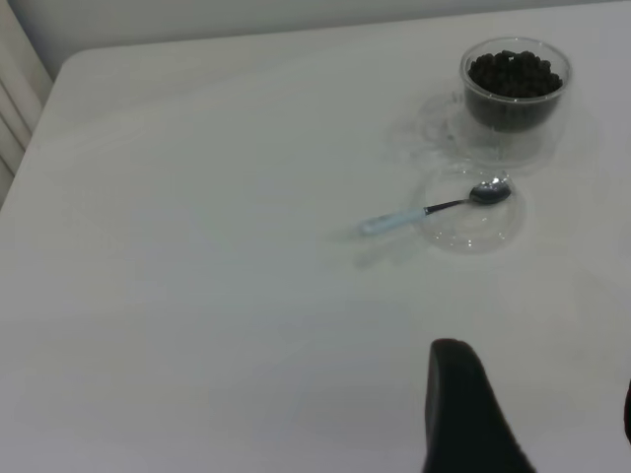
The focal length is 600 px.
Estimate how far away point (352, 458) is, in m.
0.376
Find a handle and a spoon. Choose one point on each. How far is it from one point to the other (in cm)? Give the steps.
Handle: at (376, 226), depth ≈ 49.0 cm
Spoon: at (496, 191), depth ≈ 49.8 cm
Gap in the image plane ≈ 10.3 cm
Depth gap = 49.8 - 49.0 = 0.8 cm
Straight-line distance = √(gap in the image plane² + depth gap²) = √(10.3² + 0.8²) = 10.3 cm
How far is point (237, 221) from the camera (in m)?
0.506
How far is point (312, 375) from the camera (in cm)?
41.3
